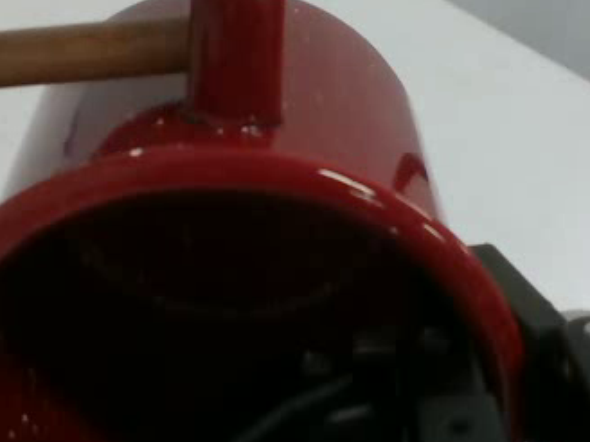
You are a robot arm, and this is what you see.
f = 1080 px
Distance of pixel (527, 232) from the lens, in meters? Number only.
0.452

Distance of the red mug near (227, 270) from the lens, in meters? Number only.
0.227

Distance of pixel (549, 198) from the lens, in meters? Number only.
0.476

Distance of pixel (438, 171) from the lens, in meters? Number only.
0.460

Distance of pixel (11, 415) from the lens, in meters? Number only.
0.185

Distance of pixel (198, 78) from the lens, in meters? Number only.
0.142

